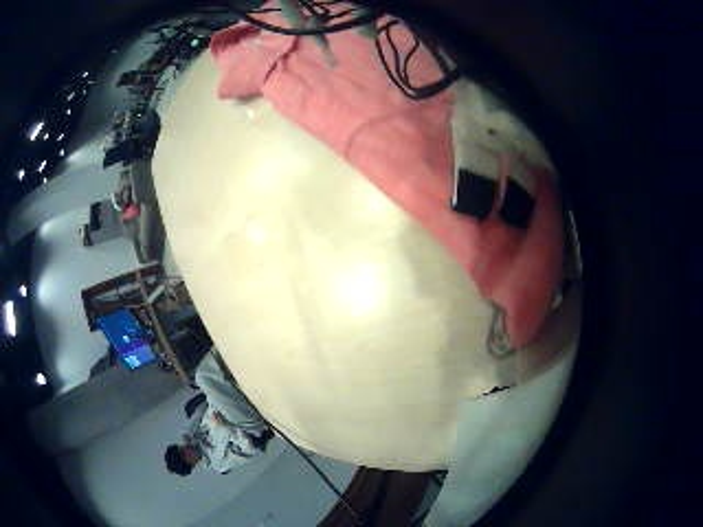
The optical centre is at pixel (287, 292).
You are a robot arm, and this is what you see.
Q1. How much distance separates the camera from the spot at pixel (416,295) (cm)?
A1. 7.4 centimetres.

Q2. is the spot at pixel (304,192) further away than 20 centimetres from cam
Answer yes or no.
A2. No.

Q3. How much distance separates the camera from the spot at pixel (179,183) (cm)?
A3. 19.5 centimetres.

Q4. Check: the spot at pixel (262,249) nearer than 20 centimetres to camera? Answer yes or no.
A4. Yes.

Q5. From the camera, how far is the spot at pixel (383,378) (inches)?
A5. 4.0 inches.

